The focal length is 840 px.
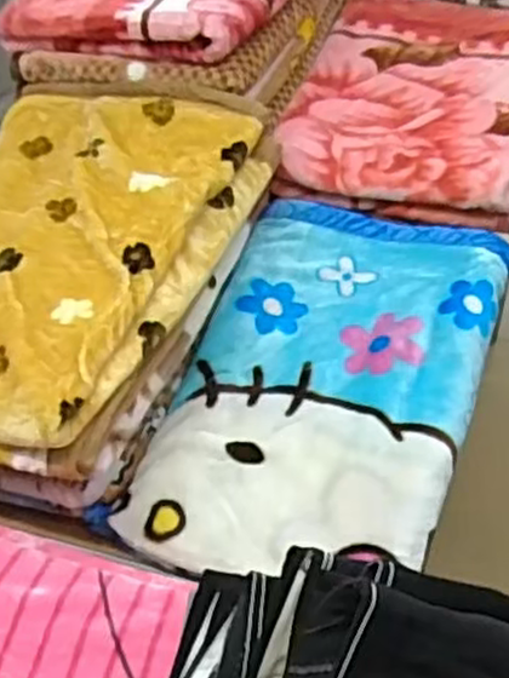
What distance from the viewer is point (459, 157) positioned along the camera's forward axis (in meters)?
1.401

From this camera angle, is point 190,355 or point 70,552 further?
point 190,355

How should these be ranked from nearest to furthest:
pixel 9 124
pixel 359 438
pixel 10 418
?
pixel 10 418 → pixel 359 438 → pixel 9 124

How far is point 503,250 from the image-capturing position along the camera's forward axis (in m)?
1.331

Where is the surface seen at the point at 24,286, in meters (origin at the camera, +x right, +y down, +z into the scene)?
(-0.318, -0.072, 1.202)

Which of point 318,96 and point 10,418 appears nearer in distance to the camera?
point 10,418

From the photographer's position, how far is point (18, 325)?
113.9 cm

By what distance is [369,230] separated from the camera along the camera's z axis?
140.1 cm

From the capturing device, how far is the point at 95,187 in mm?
1321

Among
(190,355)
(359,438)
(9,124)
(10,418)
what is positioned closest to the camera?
(10,418)

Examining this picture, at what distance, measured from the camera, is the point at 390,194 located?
1.421 m

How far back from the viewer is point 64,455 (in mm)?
1046

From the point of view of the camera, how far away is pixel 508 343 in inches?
75.18

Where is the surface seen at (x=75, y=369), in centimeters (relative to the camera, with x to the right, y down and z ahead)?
(-22.0, 3.9, 105.2)

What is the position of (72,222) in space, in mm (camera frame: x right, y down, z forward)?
(-271, -173, 1291)

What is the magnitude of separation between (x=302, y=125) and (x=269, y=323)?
0.419 m

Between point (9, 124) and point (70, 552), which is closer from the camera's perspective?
point (70, 552)

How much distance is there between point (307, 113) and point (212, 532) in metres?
0.826

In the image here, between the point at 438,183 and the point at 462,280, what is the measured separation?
0.194 meters

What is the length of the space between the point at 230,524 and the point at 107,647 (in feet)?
0.762

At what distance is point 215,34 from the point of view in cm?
137.9

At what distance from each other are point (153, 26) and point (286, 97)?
0.989ft

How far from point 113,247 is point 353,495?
0.491m
